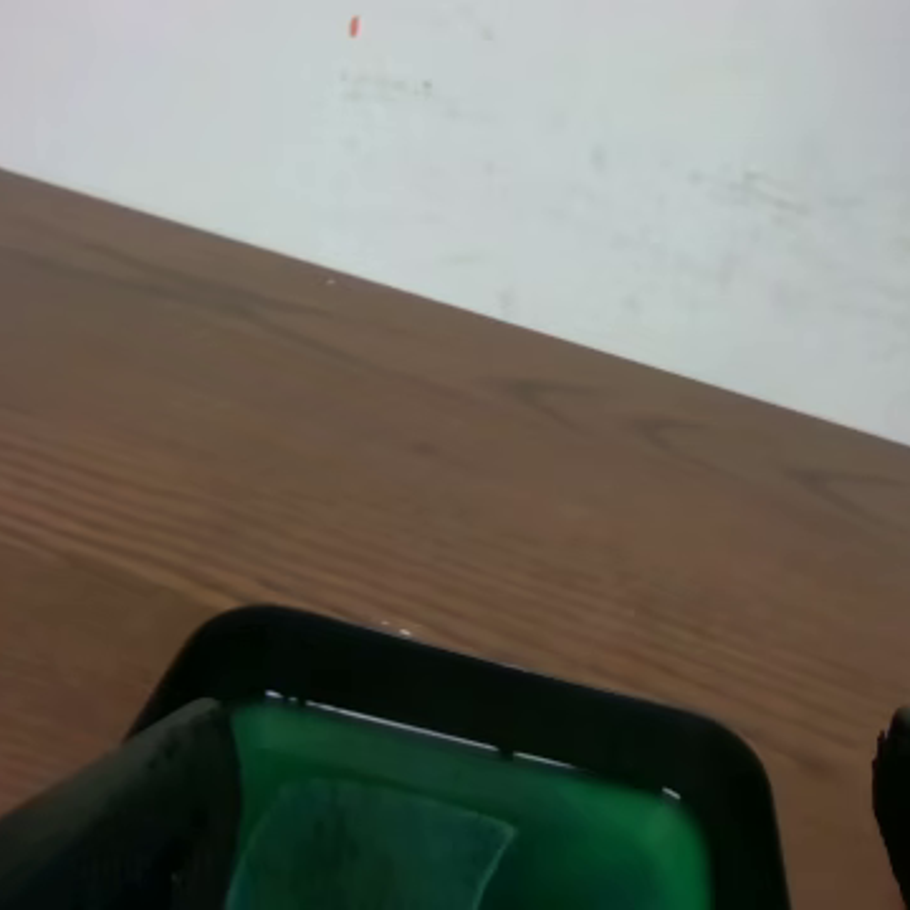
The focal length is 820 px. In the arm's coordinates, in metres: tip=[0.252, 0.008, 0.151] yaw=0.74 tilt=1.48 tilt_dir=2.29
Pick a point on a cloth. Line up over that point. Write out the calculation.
Cloth: pixel (365, 848)
Spot straight below the gripper: below the picture
Error right in the picture ≈ -0.014 m
Error up in the picture ≈ 0.067 m
Picture right, in the arm's axes = (cos(yaw), sin(yaw)) = (cos(0.74), sin(0.74)) = (0.738, 0.674)
Picture up, in the arm's axes = (-sin(yaw), cos(yaw)) = (-0.674, 0.738)
Move = error right × picture right + error up × picture up = -0.014 × (0.738, 0.674) + 0.067 × (-0.674, 0.738) = (-0.055, 0.040) m
Goal = tip + move = (0.252, 0.008) + (-0.055, 0.040) = (0.197, 0.048) m
Length of the move = √((-0.055)² + 0.040²) = 0.068 m
Lined up already (within 0.02 m)? 0.068 ≥ 0.02, so no
